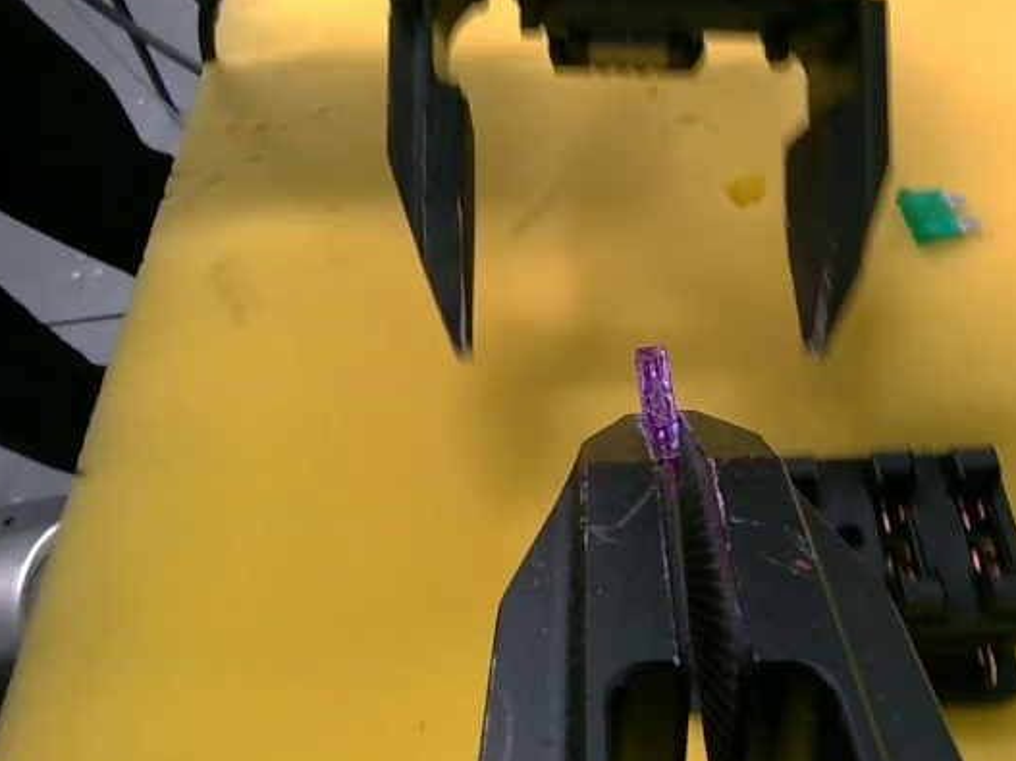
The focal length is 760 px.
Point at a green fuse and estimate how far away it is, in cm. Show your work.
Pixel: (935, 214)
Endpoints: (903, 217), (974, 217)
Span in the image = 974 − 903 = 71 px
Physical span ≈ 2.0 cm
Distance from the camera = focal length × physical span / span in the image = 760 × 2.0 / 71 = 21.4 cm
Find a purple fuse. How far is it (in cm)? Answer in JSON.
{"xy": [654, 393], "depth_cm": 10.5}
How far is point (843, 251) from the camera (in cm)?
15.6
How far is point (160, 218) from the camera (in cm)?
25.2
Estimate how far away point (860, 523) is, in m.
0.138
